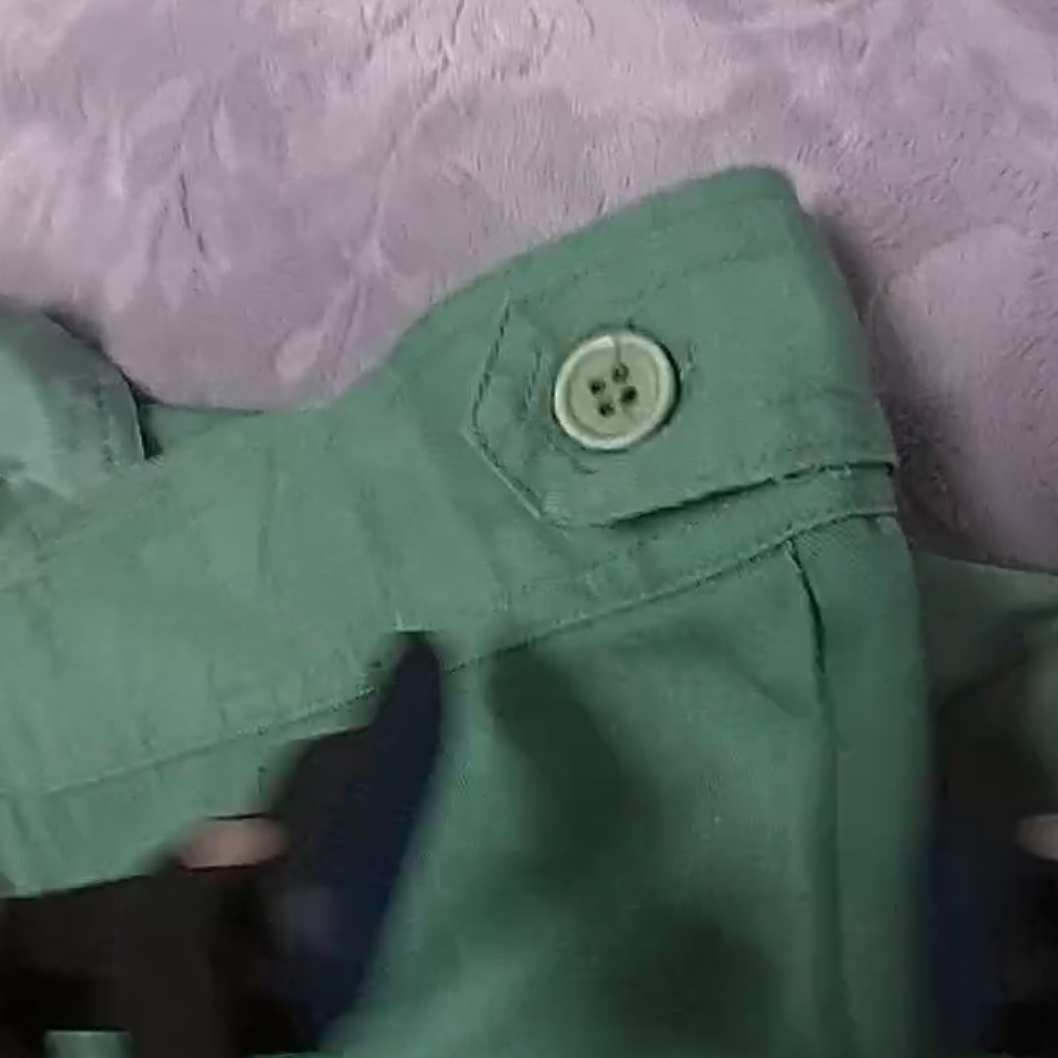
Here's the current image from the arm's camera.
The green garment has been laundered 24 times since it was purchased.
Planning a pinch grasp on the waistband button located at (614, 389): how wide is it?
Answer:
~17 millimeters.
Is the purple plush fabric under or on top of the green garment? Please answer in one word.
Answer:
Under
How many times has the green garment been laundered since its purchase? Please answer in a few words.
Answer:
24 times
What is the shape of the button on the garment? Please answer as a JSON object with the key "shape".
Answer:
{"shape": "round"}
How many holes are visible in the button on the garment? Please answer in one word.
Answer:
Four
